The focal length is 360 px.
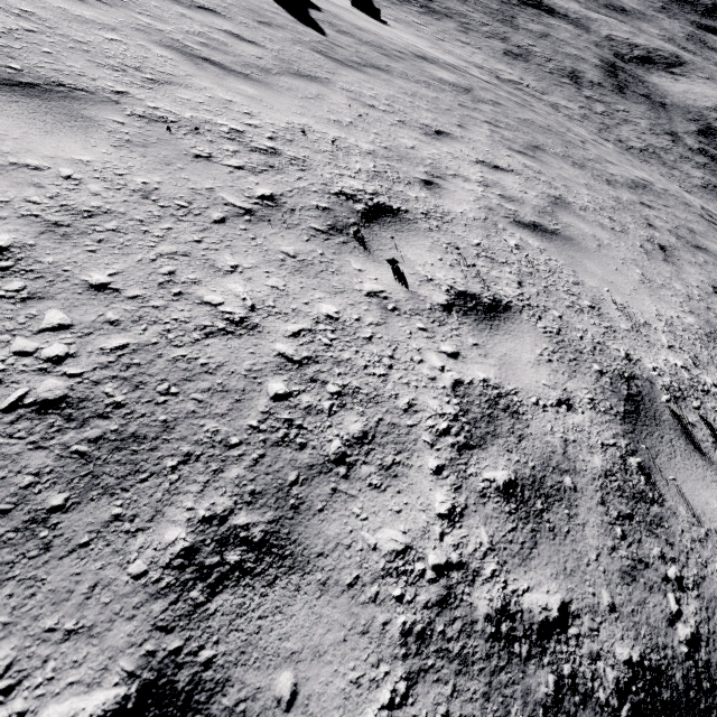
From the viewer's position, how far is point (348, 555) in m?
1.05

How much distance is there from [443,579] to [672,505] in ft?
4.60

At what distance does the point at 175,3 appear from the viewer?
509 cm

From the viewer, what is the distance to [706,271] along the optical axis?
240 inches

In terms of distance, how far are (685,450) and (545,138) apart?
35.0 feet

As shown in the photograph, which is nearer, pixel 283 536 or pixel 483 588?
pixel 283 536

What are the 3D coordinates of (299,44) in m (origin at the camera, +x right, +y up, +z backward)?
(-1.09, 5.83, -6.65)

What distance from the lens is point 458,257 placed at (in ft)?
8.87

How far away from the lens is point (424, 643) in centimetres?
98

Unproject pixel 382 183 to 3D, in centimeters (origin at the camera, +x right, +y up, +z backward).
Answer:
(21, 155, -317)

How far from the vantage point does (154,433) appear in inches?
41.9

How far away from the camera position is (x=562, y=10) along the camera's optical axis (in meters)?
60.0

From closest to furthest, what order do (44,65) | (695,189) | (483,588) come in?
1. (483,588)
2. (44,65)
3. (695,189)

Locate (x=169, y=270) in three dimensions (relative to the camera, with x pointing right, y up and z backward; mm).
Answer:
(-791, 368, -1502)

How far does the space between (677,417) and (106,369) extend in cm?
315

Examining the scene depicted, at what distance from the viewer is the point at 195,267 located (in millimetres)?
1572

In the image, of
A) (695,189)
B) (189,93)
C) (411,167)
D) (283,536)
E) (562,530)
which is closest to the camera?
(283,536)

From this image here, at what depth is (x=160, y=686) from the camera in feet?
2.48

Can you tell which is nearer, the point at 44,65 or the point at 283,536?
the point at 283,536

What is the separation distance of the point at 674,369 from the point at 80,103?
15.1ft

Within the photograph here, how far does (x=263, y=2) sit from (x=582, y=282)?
10.3m

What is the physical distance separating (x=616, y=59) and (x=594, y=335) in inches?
2908

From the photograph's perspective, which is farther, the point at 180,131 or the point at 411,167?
the point at 411,167
